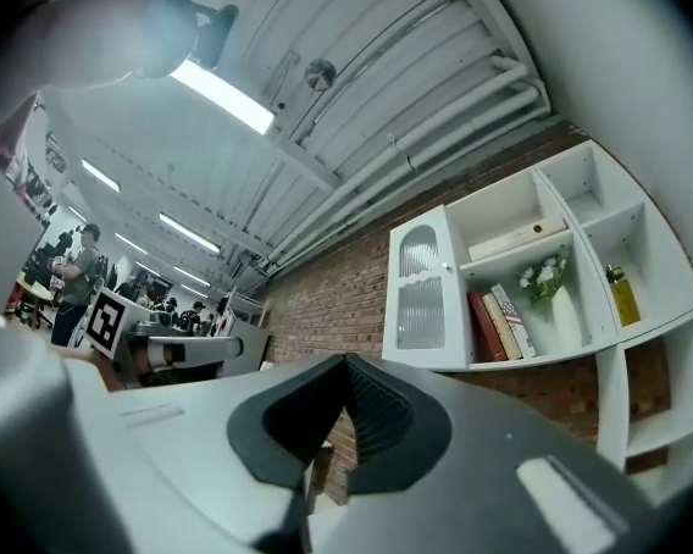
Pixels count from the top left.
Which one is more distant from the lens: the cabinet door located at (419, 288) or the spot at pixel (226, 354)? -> The cabinet door located at (419, 288) is the more distant one.
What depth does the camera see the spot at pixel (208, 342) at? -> Its depth is about 17.0 cm.
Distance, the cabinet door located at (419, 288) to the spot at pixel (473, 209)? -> About 44.3 cm.
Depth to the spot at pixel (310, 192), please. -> Roughly 198.6 cm.
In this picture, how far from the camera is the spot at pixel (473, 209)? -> The camera is 68.0 cm from the spot at pixel (473, 209).
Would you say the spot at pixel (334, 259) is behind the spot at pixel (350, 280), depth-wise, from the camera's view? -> Yes
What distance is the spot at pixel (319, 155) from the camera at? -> It's about 156.3 cm away.
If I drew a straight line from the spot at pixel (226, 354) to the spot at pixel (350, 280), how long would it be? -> I'd say 142.8 cm.
